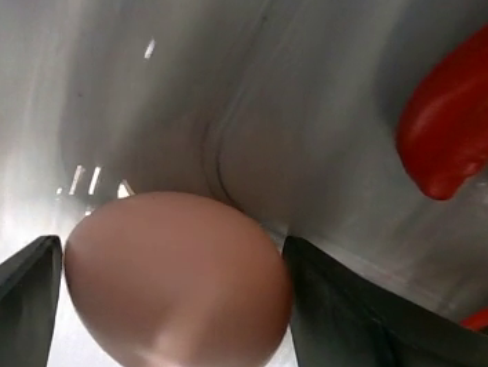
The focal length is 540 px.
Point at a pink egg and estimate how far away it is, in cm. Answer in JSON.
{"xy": [178, 283], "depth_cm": 12.3}
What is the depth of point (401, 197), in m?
0.13
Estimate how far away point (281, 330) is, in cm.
13.1
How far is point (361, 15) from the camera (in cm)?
11.1
